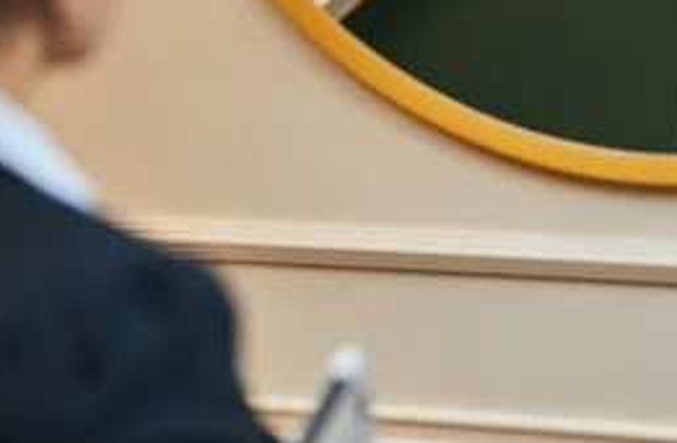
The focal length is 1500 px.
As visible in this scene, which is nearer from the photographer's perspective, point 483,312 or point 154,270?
point 154,270

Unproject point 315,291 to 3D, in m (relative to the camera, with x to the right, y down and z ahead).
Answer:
(-0.02, 0.07, 1.56)

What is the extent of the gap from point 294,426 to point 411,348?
0.54 ft

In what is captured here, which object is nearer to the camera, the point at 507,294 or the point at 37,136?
the point at 37,136

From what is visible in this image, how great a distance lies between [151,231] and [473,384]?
38 cm

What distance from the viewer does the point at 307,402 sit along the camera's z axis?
1602mm

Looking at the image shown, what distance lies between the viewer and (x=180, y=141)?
159cm

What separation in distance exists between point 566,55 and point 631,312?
0.26 m

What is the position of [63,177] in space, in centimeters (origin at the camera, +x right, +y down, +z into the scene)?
(-13, -2, 73)

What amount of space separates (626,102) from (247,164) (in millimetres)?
404

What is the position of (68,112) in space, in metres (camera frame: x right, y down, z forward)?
(-0.29, -0.12, 1.63)

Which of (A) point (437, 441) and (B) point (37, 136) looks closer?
(B) point (37, 136)

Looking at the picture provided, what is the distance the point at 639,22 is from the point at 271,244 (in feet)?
1.45

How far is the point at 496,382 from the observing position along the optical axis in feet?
4.95

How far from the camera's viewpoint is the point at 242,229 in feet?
5.17

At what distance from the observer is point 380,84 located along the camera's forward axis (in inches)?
58.3

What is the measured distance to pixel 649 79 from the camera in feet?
4.57

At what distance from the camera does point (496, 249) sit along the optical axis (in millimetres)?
1473

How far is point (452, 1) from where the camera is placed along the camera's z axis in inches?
56.8

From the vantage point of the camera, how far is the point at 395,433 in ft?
5.07

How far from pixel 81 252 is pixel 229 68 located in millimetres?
903
